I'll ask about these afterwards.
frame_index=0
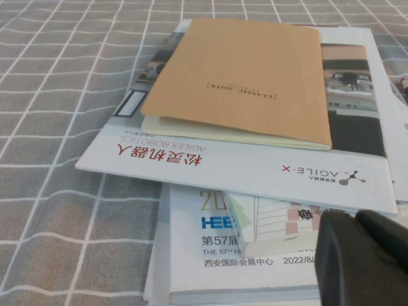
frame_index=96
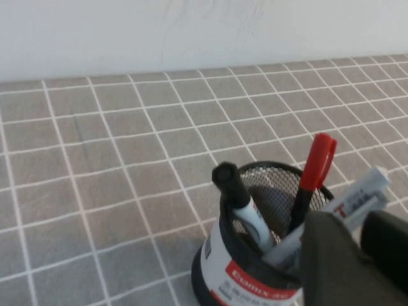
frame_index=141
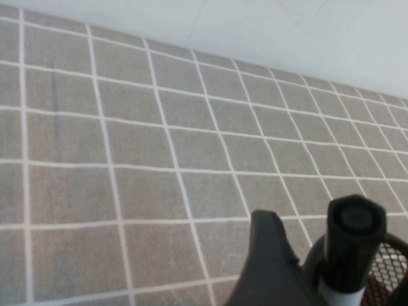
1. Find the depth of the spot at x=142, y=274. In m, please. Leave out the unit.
0.221
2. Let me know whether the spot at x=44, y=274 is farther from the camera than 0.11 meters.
yes
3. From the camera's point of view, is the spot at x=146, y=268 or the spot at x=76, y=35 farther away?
spot at x=76, y=35
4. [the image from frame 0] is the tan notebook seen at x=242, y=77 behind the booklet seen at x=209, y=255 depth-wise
yes
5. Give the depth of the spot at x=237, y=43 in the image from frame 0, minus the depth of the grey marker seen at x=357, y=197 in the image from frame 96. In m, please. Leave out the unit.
0.157
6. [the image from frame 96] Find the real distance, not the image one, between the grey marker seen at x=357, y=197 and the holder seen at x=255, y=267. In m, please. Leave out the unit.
0.076
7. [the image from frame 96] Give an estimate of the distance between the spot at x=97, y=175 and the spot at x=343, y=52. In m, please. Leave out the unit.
0.476
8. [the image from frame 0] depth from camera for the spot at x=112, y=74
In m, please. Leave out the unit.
0.454
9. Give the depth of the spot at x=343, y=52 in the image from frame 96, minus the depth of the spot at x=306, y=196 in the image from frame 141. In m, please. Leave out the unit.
0.315
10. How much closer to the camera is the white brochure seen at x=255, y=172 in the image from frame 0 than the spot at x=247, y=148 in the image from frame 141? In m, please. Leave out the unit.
0.065
